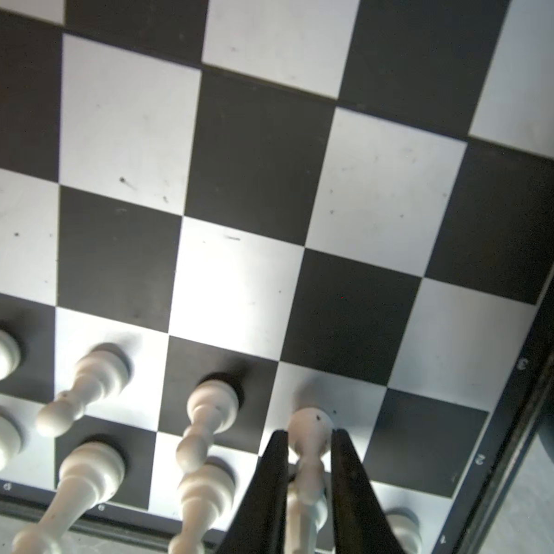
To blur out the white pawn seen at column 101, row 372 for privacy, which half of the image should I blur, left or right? left
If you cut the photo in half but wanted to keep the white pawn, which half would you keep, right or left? left
